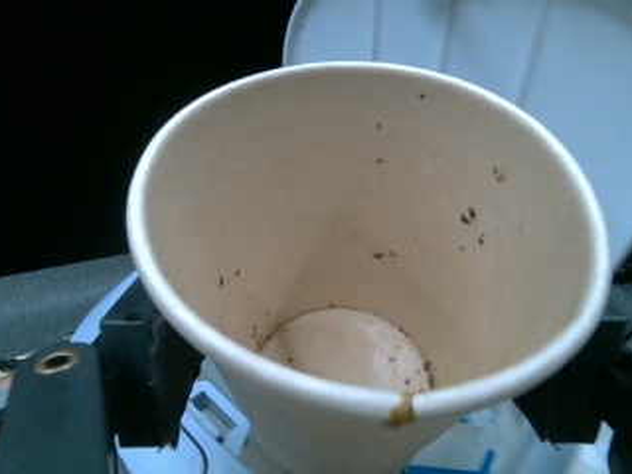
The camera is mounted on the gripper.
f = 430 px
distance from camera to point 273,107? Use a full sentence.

Measured from the camera, point 273,107 is 8.7 centimetres away.

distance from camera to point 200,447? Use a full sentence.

Measured from the camera, point 200,447 is 13.0 centimetres away.

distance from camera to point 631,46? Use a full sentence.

Measured from the camera, point 631,46 is 12.7 centimetres away.

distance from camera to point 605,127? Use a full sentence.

Measured from the camera, point 605,127 is 13.9 centimetres away.

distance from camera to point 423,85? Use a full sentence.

Measured from the camera, point 423,85 is 8.6 centimetres away.

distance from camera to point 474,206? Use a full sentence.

Measured from the camera, point 474,206 is 8.8 centimetres away.

